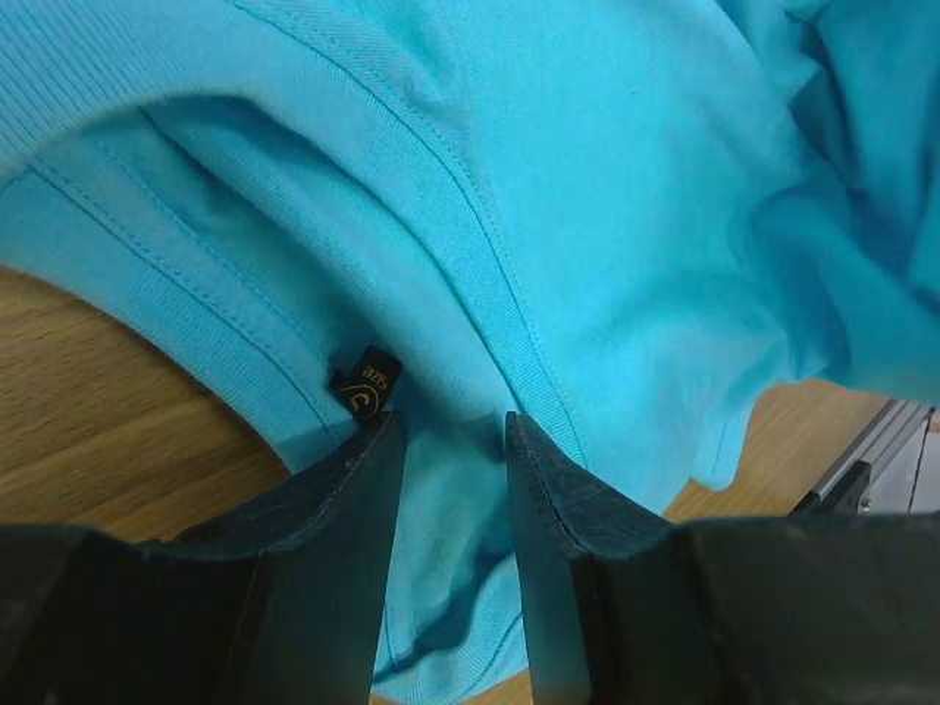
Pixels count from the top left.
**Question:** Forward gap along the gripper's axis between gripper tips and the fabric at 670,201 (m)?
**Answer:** 0.08 meters

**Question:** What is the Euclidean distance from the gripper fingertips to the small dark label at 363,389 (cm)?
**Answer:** 3 centimeters

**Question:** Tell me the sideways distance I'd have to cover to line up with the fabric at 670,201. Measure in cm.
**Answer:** 7 centimeters to the right

